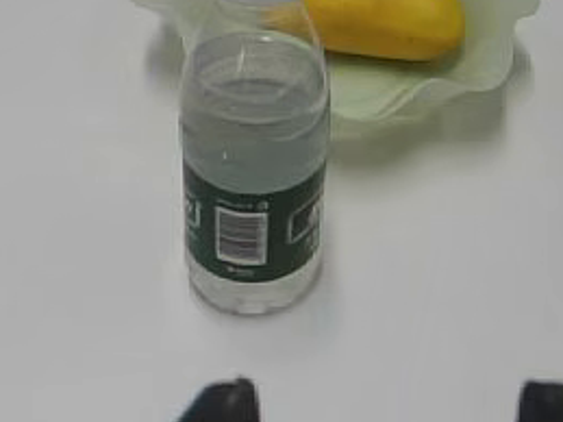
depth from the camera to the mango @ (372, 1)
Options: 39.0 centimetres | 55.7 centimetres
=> 55.7 centimetres
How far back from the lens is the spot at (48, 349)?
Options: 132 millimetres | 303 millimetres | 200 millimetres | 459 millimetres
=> 459 millimetres
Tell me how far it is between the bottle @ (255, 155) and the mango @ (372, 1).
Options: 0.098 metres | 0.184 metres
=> 0.184 metres
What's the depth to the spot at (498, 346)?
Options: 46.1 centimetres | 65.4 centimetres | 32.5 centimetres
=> 46.1 centimetres
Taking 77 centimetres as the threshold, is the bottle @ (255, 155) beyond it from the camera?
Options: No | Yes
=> No
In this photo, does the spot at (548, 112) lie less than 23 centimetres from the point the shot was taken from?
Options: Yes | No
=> No
